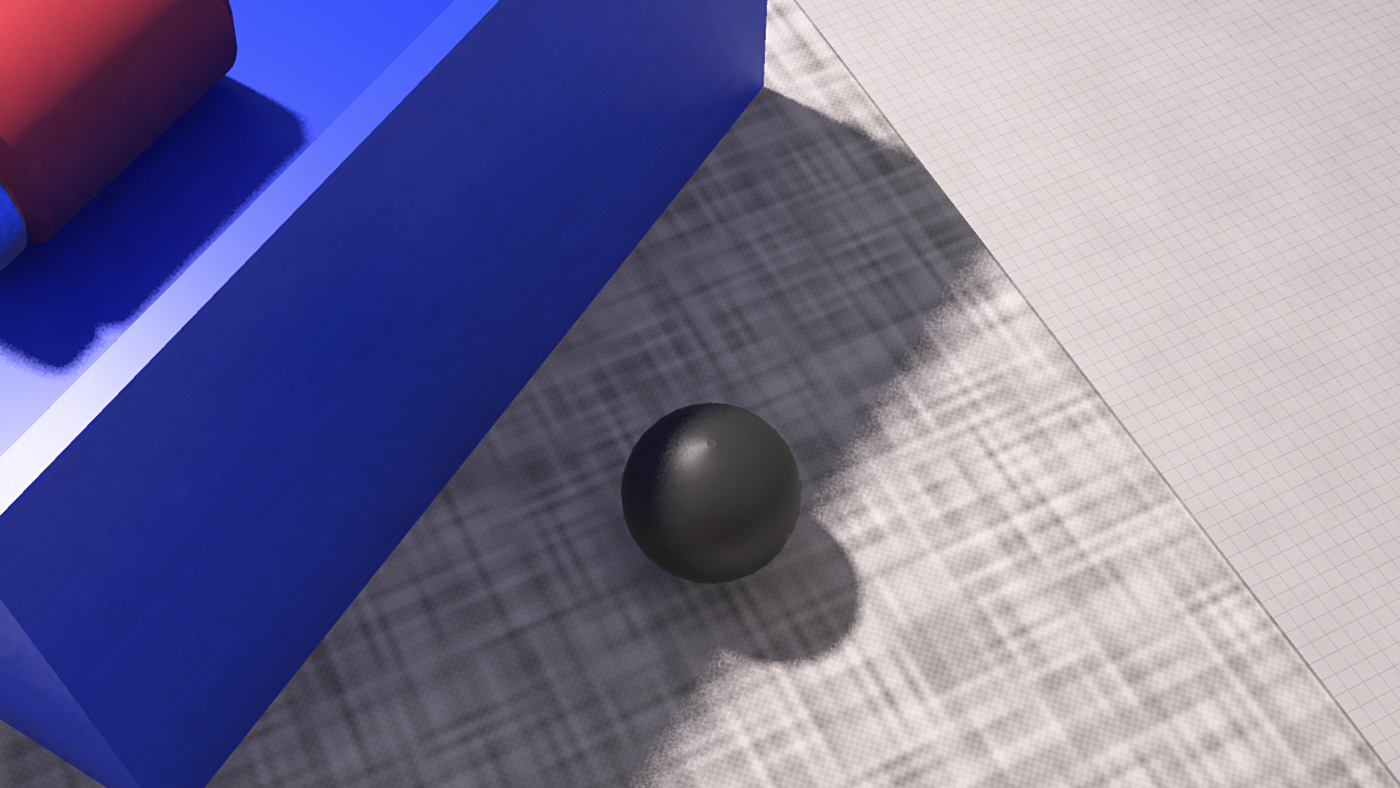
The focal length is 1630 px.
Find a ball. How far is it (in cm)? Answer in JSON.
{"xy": [711, 493], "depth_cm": 35.4}
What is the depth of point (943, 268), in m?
0.439
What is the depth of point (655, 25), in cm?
39.4
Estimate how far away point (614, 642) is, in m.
0.375
